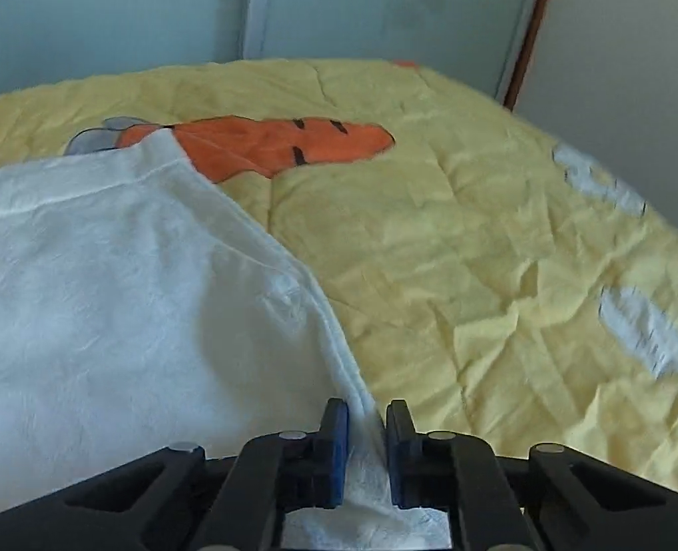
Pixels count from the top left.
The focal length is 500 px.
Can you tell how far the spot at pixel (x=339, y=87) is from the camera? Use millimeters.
408 millimeters.
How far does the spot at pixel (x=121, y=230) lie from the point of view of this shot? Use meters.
0.187 meters.
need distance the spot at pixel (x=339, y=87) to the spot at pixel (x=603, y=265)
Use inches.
10.2 inches.
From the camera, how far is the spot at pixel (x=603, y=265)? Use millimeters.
279 millimeters.
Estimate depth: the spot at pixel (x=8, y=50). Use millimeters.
621 millimeters.
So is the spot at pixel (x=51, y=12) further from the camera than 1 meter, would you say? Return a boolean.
False
